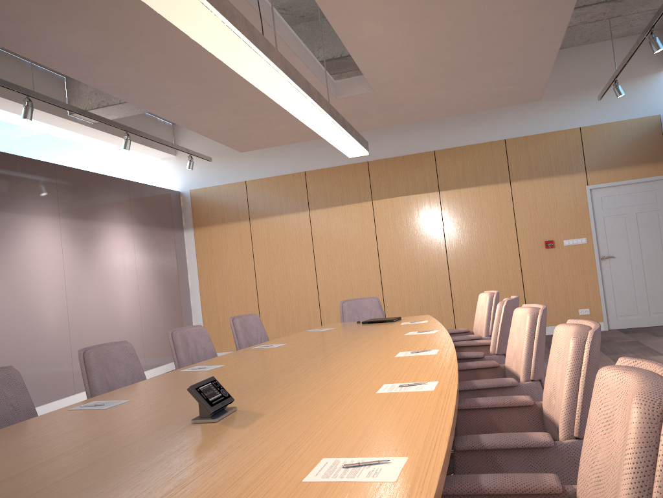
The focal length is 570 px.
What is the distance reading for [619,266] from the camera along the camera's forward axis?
8472mm

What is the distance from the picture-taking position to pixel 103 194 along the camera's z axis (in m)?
8.16

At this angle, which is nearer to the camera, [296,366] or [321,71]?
[296,366]

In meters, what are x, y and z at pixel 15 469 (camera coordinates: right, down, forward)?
(-0.98, 0.68, 1.78)

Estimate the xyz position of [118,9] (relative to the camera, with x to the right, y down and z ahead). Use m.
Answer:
(-1.38, -1.55, 3.71)

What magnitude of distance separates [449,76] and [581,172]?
3854mm

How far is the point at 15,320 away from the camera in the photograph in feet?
21.0

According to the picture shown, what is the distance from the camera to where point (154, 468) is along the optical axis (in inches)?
63.9

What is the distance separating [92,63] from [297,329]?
6.02 m

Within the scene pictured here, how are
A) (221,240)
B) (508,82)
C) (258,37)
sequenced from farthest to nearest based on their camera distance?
(221,240) → (508,82) → (258,37)

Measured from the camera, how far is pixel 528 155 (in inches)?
346

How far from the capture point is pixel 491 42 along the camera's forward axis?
4983 millimetres

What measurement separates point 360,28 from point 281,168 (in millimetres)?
5511

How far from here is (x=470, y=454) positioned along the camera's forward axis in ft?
6.52

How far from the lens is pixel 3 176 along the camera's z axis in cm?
647

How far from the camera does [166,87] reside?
5.21 meters

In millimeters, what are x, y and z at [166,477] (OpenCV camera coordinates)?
(-439, 609, 1531)

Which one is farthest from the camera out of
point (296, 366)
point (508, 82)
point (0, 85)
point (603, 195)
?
point (603, 195)

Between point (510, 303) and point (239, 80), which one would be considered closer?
point (510, 303)

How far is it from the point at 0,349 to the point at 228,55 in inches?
193

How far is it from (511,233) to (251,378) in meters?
6.68

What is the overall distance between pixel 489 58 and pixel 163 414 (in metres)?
4.47

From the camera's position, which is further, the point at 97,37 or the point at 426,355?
the point at 97,37
